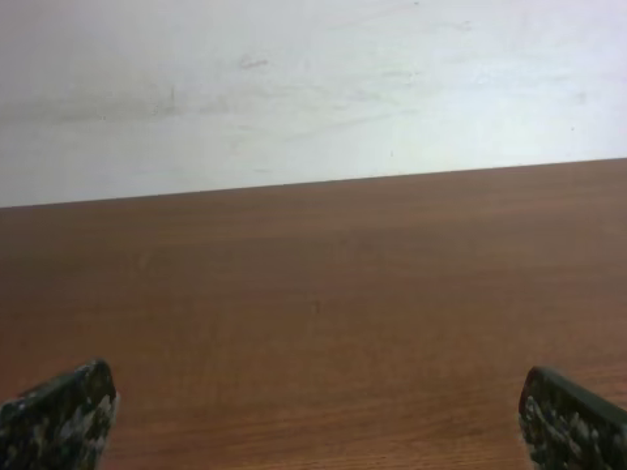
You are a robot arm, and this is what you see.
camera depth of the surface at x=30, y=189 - 619 millimeters
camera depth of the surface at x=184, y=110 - 571 millimeters
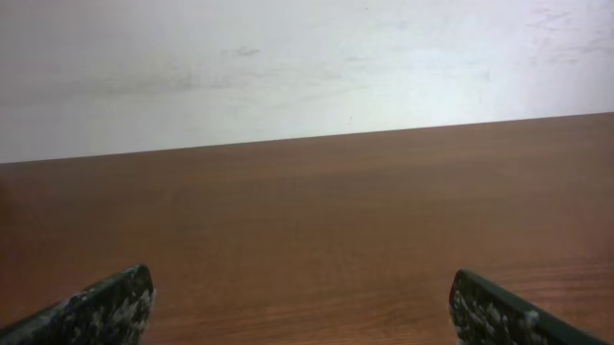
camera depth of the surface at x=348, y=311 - 280 millimeters
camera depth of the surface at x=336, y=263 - 332 millimeters
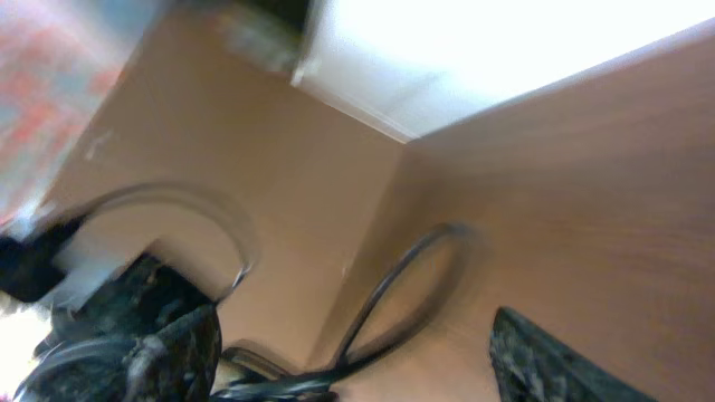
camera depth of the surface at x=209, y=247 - 947 millimeters
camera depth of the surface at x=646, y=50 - 408 millimeters
